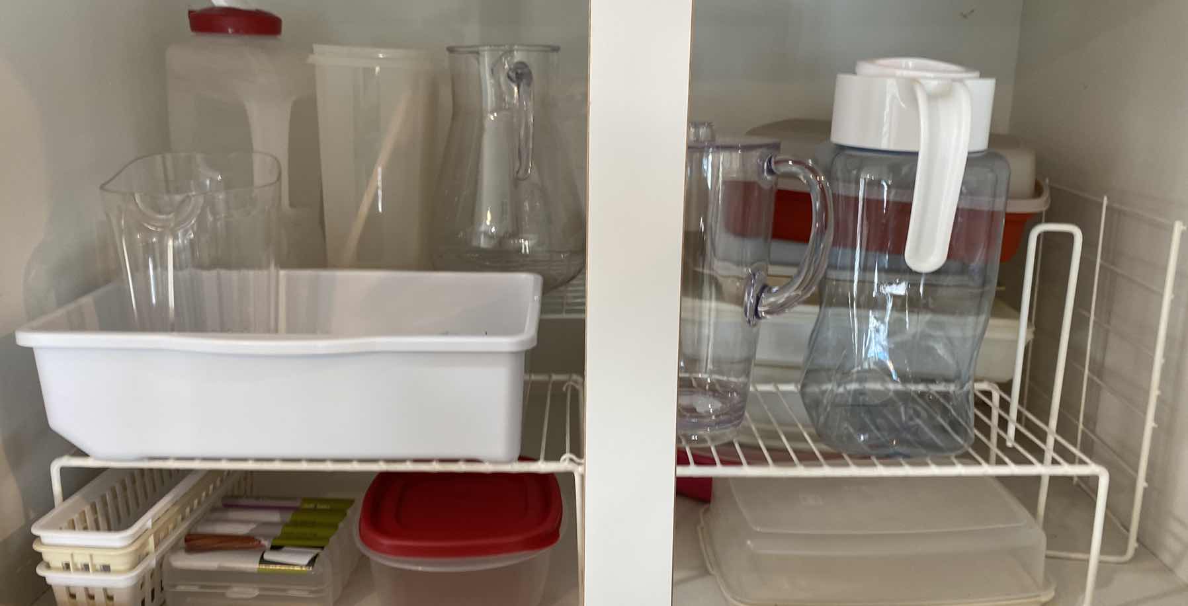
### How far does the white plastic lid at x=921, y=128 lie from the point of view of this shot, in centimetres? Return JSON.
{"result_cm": 84.3}

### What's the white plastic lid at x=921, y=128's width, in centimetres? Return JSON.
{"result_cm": 10.2}

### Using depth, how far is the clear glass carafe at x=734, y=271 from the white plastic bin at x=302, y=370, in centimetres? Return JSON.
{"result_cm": 32.0}

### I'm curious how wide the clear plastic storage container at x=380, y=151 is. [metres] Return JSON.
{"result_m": 0.095}

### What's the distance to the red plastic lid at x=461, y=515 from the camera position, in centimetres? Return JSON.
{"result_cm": 98.0}

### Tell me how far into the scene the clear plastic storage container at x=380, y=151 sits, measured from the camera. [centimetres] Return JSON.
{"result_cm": 107.7}

